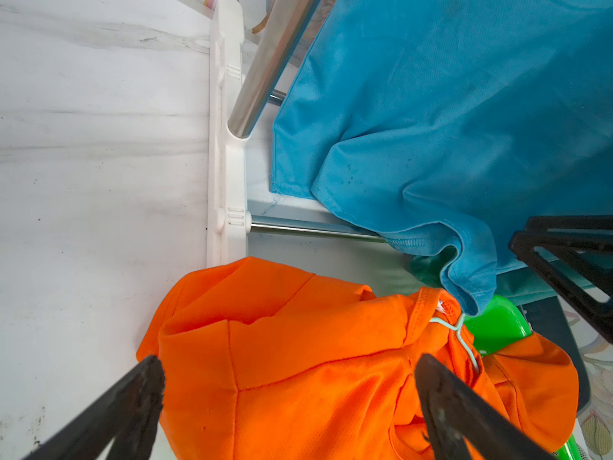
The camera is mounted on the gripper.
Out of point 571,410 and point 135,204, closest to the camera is point 135,204.
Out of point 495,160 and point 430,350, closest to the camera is point 430,350.
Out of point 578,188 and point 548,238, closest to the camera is point 548,238.
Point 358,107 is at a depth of 0.300 m.
